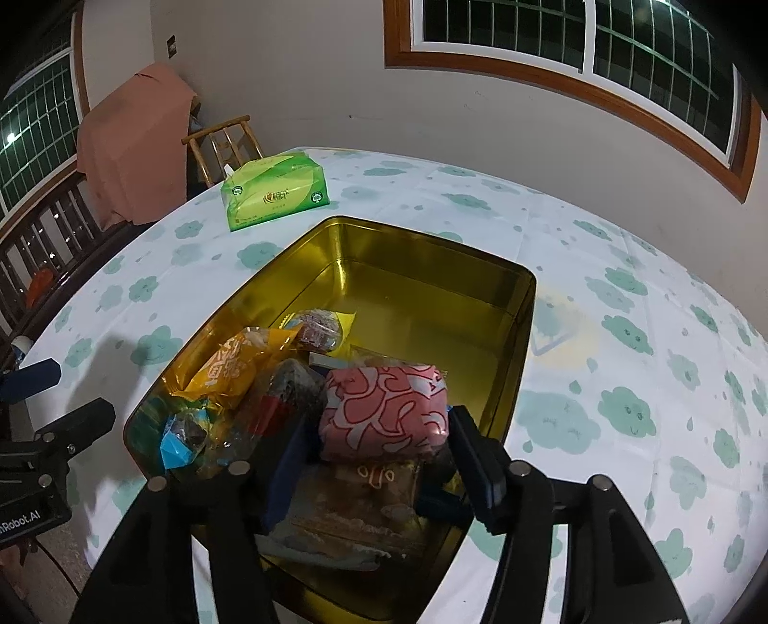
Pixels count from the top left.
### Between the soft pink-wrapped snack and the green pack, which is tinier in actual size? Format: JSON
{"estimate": "soft pink-wrapped snack"}

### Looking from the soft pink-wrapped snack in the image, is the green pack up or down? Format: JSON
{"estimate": "up"}

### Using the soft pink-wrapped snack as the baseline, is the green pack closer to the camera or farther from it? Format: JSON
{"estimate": "farther"}

